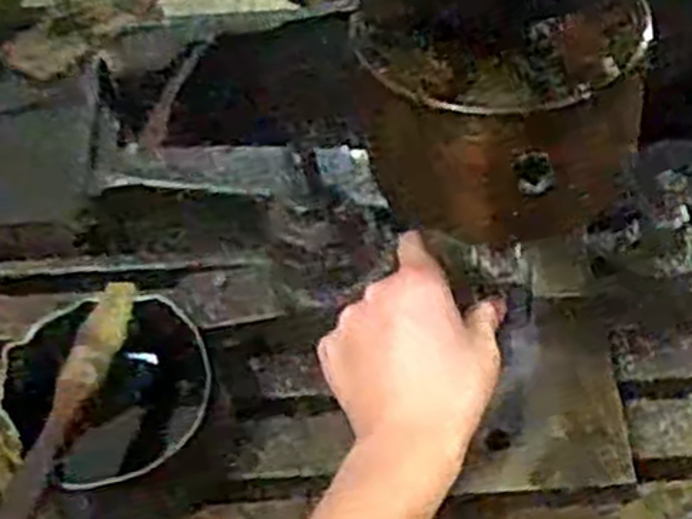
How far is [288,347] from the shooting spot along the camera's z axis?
0.576 metres

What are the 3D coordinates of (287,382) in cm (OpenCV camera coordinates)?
(-3.0, 6.8, 56.1)

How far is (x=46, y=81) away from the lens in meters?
1.539

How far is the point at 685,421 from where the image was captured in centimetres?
51.1

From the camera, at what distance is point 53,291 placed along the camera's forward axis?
649 mm

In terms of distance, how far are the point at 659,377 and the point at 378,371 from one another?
16.4cm

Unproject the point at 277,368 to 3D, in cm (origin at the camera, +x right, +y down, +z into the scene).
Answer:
(-3.6, 6.0, 56.8)

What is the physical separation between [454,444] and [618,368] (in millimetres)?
137

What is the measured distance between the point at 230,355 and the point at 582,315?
0.631 feet

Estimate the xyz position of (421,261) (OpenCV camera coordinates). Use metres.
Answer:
(0.037, 0.001, 0.481)

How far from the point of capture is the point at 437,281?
47.4 cm

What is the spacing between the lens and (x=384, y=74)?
1.336 feet

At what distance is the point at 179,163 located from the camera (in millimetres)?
664

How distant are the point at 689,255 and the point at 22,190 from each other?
1.204m

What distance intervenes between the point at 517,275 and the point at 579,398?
0.073 meters

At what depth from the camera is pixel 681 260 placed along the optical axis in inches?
20.47

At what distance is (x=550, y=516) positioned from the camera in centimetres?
48.9
